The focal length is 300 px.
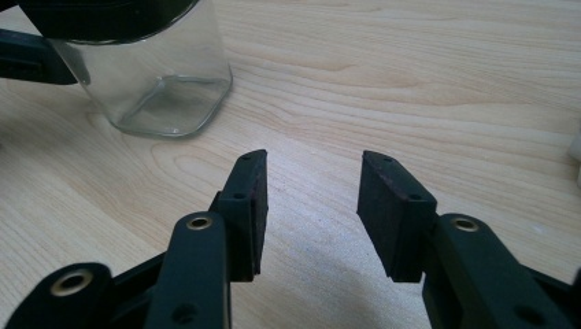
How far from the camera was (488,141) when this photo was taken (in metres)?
0.16

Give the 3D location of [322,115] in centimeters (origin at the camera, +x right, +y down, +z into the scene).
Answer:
(2.0, -3.0, 18.6)

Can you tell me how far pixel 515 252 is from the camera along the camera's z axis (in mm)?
119

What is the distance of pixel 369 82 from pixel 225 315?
7.33 inches

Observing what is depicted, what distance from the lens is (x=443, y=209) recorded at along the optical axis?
0.443ft

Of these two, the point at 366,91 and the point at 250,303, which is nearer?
the point at 250,303

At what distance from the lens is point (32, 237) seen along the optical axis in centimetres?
15.0

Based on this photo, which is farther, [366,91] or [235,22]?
[235,22]

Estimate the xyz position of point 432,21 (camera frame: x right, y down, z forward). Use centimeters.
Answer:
(11.9, -12.0, 24.7)

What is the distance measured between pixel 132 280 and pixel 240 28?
265 mm

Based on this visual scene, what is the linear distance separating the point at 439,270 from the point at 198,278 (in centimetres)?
5.1

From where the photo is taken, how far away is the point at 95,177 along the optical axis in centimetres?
17.3

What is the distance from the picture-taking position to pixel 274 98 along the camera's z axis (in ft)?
0.67

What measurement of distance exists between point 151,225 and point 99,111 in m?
0.12

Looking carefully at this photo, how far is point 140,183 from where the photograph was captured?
16.6 centimetres

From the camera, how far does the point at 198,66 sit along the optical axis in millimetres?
182

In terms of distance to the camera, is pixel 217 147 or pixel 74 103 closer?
pixel 217 147
